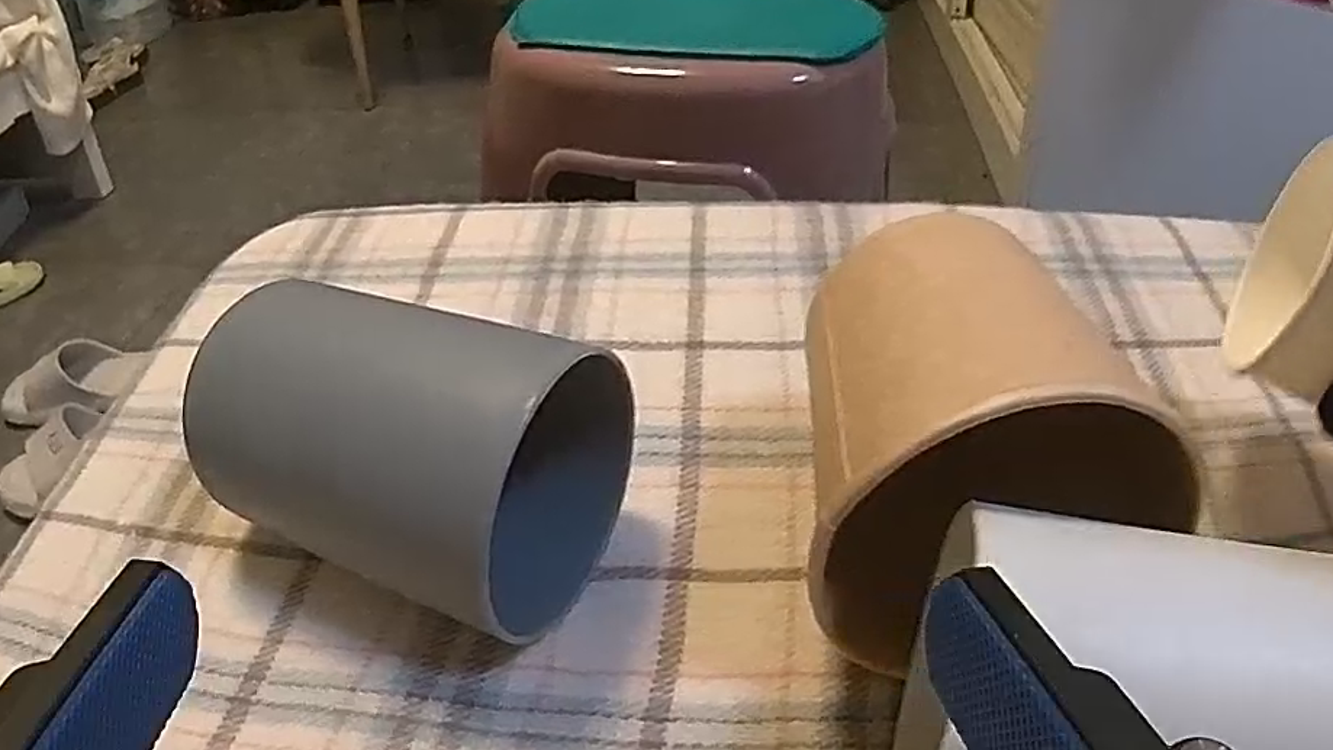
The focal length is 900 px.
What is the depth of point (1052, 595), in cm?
12.5
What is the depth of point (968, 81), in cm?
156.1
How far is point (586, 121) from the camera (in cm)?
66.7
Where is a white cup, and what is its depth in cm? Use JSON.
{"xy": [1264, 652], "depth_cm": 10.9}
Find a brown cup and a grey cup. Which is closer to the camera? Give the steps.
Brown cup: at (958, 376), depth ≈ 15.8 cm
Grey cup: at (443, 454), depth ≈ 18.0 cm
Depths: 15.8 < 18.0
Answer: brown cup
